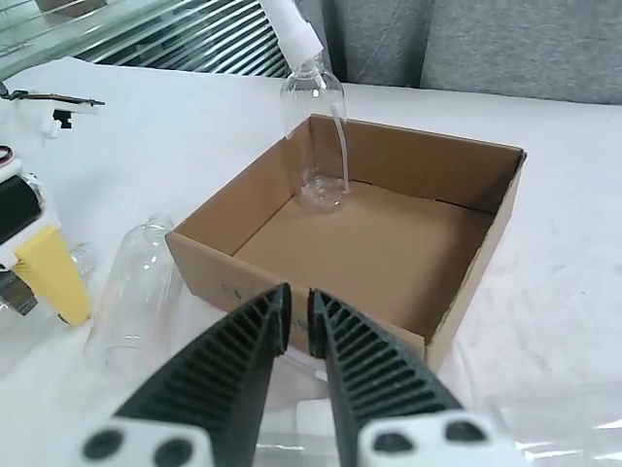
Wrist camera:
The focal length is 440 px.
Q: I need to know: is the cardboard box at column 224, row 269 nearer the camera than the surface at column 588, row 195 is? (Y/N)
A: Y
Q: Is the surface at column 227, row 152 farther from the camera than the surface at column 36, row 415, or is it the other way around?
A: surface at column 227, row 152
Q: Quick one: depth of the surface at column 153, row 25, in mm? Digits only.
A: 926
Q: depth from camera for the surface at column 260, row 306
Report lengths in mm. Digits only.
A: 128
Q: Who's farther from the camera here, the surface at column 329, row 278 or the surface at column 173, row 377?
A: surface at column 329, row 278
